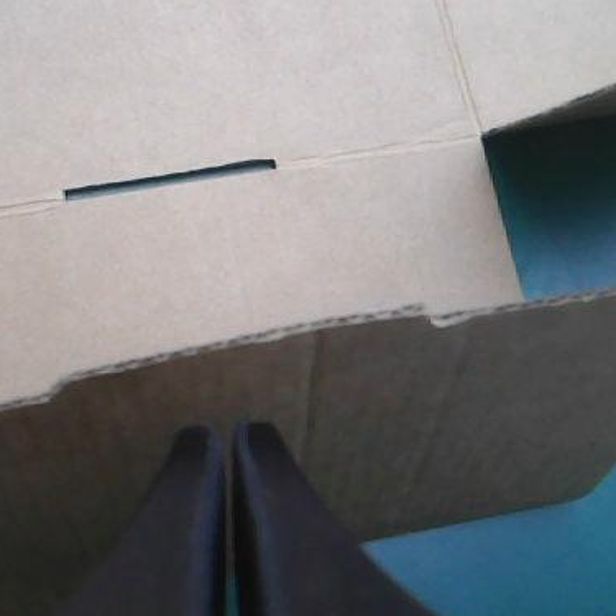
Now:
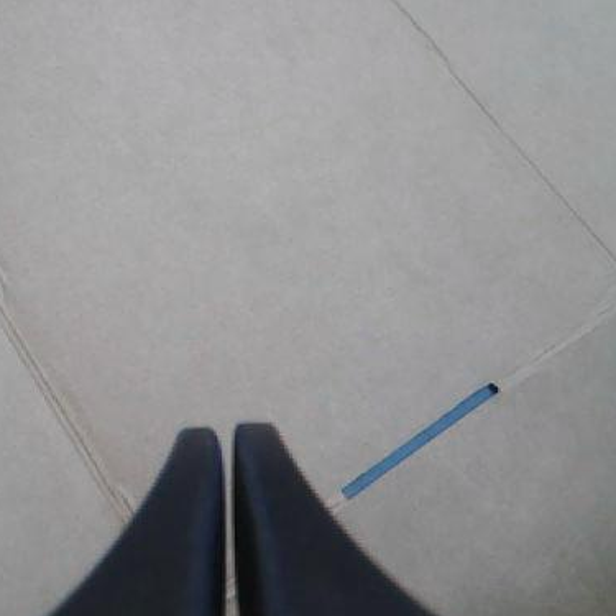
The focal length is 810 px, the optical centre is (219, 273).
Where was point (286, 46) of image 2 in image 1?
out of view
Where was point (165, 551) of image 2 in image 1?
on the gripper
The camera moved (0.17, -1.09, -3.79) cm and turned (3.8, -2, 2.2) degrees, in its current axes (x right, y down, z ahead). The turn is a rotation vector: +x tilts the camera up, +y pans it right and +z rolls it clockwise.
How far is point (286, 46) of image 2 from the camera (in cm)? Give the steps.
Same point in image 1: out of view, so can't triangulate
Estimated depth ≈ 28.7 cm
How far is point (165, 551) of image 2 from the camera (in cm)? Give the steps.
Same point in image 1: it moves with the camera, so can't triangulate
Estimated depth ≈ 8.3 cm
